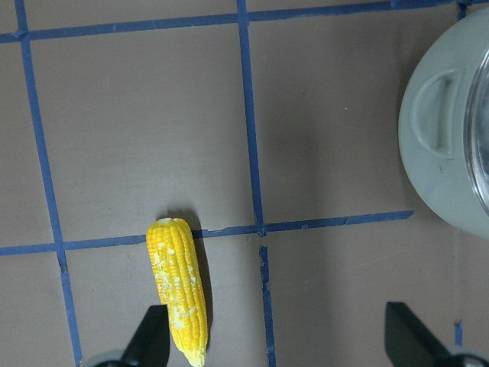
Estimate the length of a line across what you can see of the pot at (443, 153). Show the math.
Real size: about 18.8 cm
Edge pixels: (443, 34), (443, 219)
Size in pixels = 219 - 34 = 185 px
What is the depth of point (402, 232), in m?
0.424
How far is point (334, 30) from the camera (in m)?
0.388
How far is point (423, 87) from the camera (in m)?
0.282
